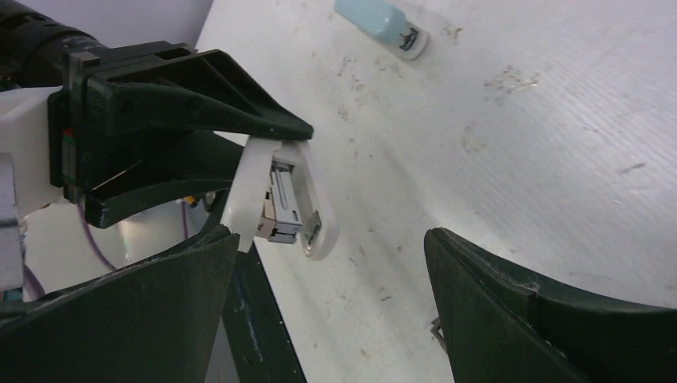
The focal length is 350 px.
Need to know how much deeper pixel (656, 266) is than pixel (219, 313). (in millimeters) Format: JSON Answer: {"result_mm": 58}
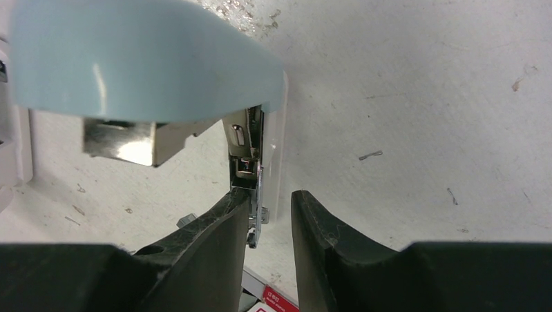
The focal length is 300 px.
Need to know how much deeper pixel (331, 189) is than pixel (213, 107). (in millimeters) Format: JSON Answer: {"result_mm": 128}
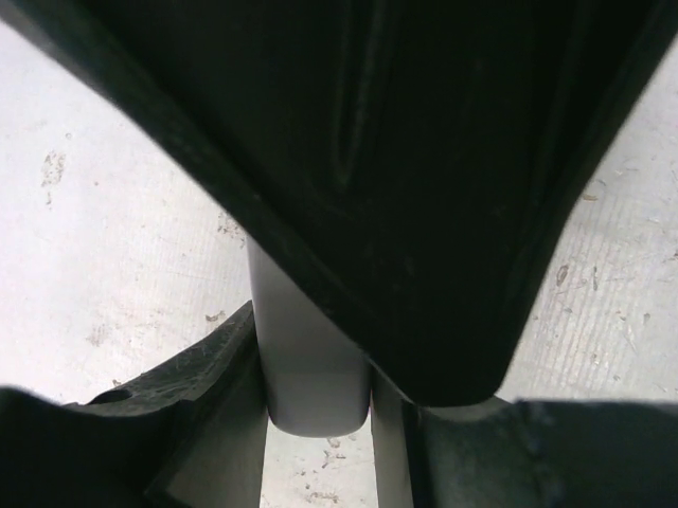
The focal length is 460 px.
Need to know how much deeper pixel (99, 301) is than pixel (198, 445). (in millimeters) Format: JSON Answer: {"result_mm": 251}
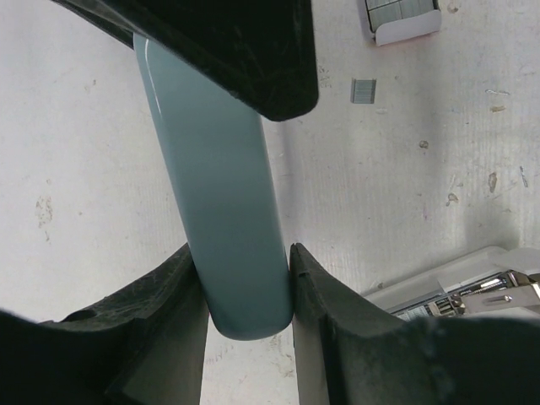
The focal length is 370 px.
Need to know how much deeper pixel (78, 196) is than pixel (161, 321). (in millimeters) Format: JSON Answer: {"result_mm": 219}
